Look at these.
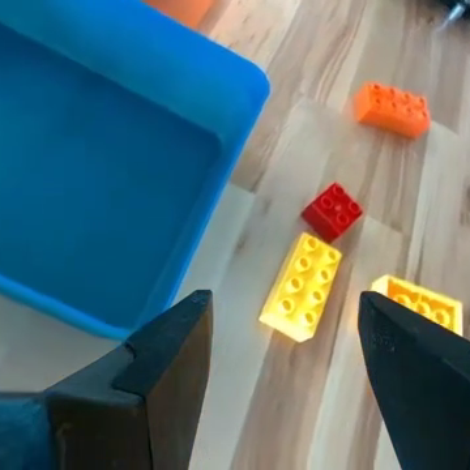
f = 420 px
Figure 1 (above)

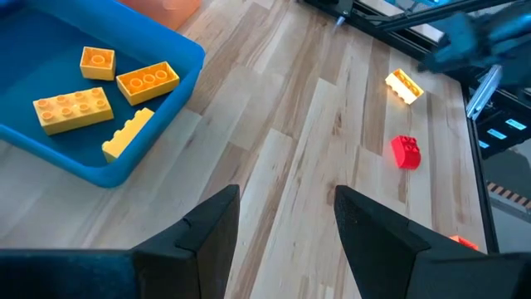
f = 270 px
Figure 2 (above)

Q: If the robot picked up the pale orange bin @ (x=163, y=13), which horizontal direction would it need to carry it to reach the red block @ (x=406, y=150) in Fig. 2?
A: right
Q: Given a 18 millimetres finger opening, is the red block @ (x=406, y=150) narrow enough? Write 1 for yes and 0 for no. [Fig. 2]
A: 0
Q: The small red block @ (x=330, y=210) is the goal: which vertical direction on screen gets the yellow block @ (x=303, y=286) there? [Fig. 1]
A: up
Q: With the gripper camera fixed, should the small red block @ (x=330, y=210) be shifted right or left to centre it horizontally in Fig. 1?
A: left
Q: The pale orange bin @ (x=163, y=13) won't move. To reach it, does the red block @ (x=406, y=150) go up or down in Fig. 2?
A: up
